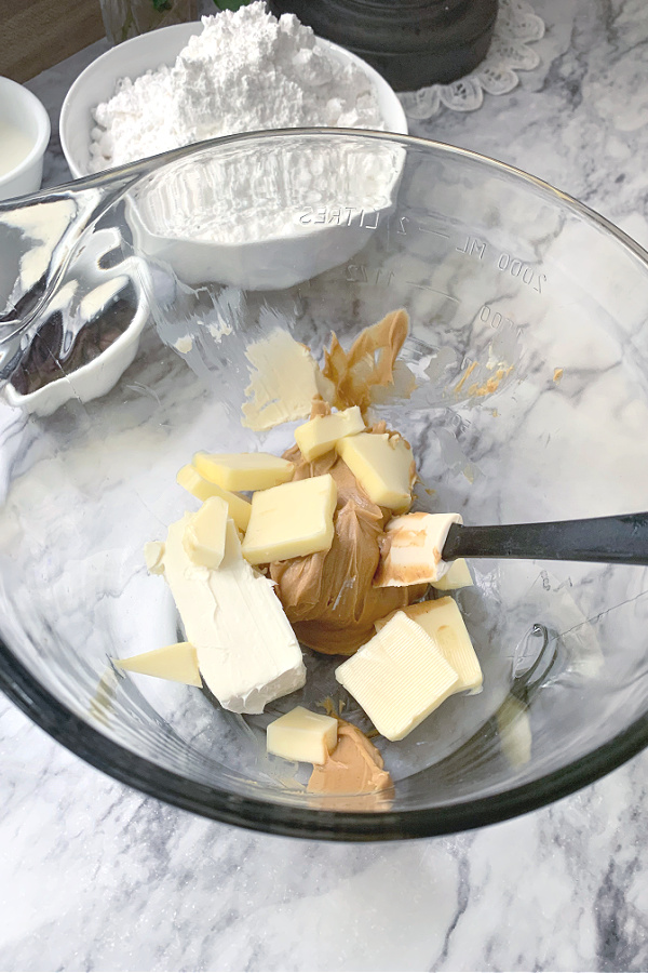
Figure out the length of the small white dish located at (157, 56). Answer: 14.5 cm.
From this photo, how wide is the butter cube located at (399, 677)? Answer: 3.9 cm.
Which is further off, the small white dish located at (157, 56) or the peanut butter located at (339, 570)? Answer: The small white dish.
